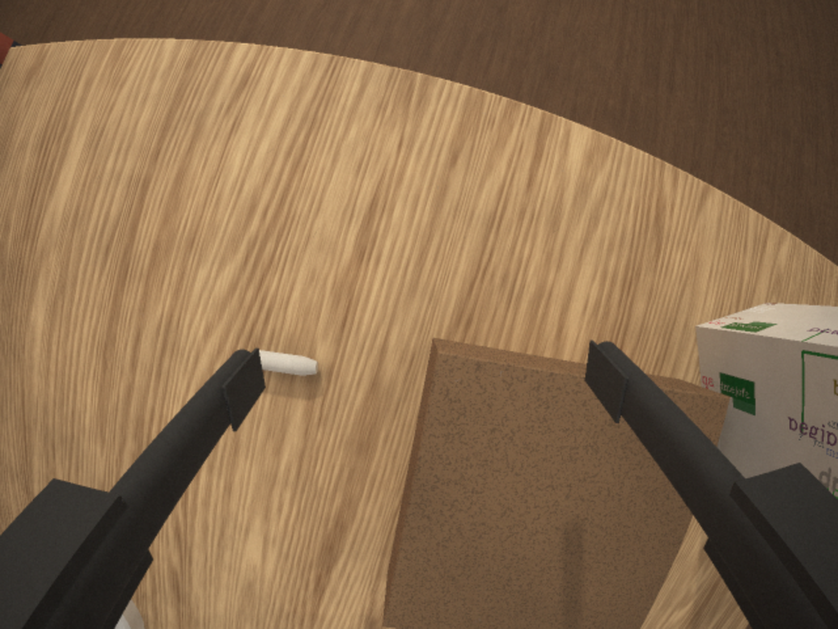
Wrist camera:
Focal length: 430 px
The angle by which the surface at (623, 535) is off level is 0 degrees.
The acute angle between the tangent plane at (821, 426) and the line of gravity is 0 degrees.
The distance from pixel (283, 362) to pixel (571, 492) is 5.8 inches.
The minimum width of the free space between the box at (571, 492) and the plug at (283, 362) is 2.1 inches.
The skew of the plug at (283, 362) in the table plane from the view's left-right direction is 7 degrees.
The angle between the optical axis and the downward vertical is 3 degrees.
